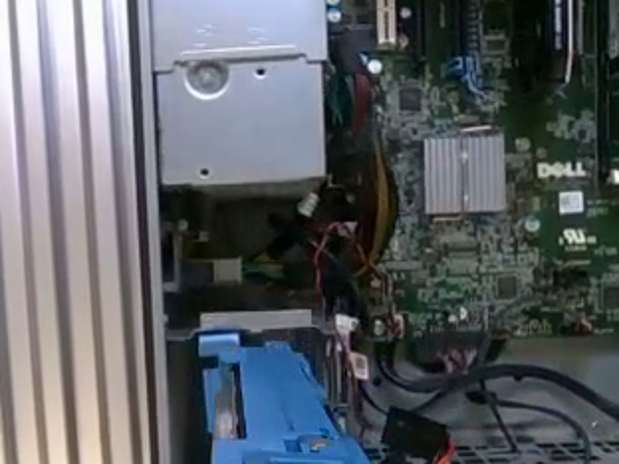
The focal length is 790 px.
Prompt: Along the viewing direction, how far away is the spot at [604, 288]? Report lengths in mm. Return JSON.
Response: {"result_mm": 463}

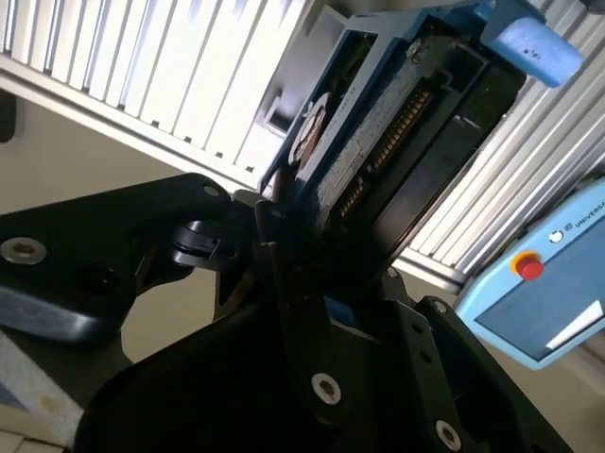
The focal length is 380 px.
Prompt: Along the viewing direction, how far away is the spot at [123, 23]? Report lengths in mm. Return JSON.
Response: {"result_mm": 385}

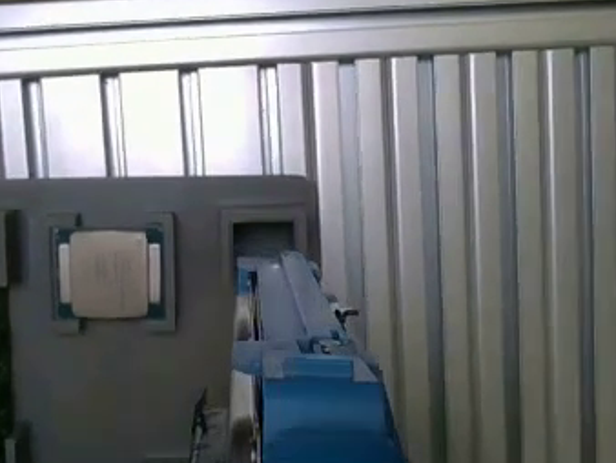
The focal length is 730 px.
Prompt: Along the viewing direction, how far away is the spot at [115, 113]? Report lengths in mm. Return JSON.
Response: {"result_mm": 355}

